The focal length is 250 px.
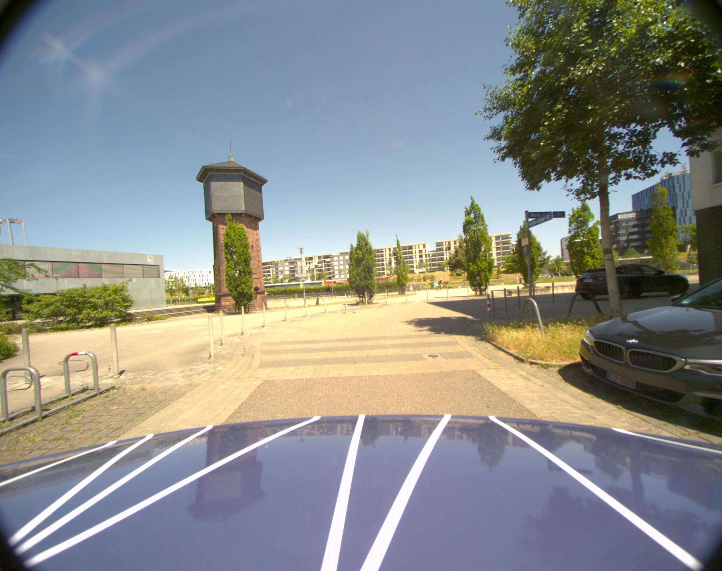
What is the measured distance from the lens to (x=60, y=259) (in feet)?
99.9

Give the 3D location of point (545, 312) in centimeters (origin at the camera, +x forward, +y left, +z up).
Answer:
(1030, -743, -97)

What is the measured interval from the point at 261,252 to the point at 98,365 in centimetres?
2910

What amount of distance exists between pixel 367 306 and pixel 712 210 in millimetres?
14580

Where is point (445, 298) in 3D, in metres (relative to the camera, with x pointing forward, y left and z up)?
(21.31, -6.99, -0.85)

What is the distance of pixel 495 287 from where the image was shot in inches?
1255

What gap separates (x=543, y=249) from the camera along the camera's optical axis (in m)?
38.0

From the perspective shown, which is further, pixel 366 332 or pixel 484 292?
pixel 484 292

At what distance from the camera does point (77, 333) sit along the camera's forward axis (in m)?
14.0

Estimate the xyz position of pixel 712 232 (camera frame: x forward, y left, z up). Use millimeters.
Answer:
(7517, -10374, 1663)

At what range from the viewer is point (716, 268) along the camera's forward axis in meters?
7.47

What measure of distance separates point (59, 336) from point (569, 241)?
34791 millimetres

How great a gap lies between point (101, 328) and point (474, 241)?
24.7m

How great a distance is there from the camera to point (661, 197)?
20954mm

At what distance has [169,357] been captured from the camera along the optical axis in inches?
263

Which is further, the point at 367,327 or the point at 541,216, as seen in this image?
the point at 367,327

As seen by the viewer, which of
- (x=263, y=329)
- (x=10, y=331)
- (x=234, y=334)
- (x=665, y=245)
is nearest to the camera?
(x=234, y=334)

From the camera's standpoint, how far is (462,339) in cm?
711

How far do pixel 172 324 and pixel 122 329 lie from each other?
7.95 ft

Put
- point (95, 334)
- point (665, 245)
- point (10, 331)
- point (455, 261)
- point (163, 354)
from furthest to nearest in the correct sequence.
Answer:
point (455, 261) > point (665, 245) > point (10, 331) > point (95, 334) > point (163, 354)

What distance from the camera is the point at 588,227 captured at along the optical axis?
20.4 metres

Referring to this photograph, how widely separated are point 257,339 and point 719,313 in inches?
402

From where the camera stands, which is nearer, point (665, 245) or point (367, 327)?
point (367, 327)
